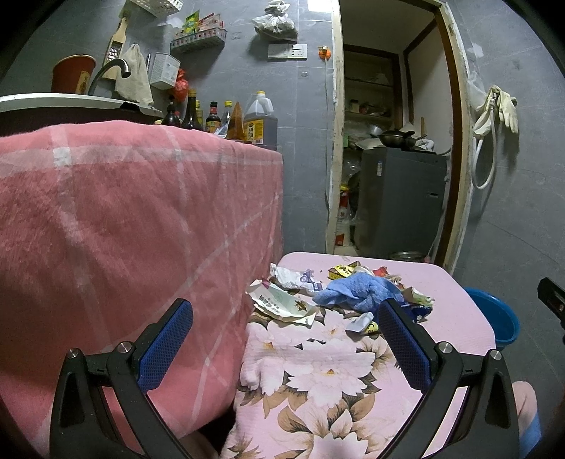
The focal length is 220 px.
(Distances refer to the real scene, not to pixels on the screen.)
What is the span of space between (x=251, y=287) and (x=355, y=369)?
208 millimetres

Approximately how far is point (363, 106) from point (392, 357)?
7.551 feet

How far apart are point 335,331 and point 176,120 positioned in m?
0.865

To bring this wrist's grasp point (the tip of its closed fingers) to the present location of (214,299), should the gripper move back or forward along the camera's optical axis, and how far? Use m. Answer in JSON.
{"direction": "forward", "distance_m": 0.103}

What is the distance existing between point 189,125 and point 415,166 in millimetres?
1276

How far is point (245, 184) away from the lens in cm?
35.0

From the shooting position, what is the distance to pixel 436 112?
1.150 metres

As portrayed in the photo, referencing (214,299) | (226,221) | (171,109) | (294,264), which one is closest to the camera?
(214,299)

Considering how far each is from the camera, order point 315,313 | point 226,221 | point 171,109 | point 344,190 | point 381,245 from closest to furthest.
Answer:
point 226,221
point 315,313
point 171,109
point 381,245
point 344,190

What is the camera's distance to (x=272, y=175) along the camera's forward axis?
584mm

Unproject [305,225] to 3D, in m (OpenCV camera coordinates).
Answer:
(0.098, -0.057, 0.954)

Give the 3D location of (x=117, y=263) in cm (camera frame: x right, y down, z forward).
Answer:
(-8.7, 1.3, 8.8)

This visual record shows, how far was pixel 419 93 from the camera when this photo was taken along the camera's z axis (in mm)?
1345

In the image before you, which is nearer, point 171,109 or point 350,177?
point 171,109

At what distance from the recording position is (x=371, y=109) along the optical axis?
1817 millimetres

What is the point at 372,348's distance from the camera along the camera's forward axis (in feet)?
0.823

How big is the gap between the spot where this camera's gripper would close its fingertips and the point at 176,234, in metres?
0.091

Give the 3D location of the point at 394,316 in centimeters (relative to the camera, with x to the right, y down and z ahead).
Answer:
(5.3, 3.7, 8.8)

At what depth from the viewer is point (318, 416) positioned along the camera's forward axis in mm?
168

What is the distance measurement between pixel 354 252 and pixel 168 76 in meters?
1.749

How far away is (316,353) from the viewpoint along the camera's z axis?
253mm

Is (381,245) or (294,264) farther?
(381,245)

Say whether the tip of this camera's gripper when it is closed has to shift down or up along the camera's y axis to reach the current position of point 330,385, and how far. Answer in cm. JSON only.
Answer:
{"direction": "down", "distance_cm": 14.0}

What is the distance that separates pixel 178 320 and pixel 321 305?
297 millimetres

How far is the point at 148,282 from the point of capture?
0.114m

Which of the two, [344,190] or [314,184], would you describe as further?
[344,190]

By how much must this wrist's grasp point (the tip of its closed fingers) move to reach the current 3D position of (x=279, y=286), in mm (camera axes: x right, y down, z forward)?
(-7, 56, 270)
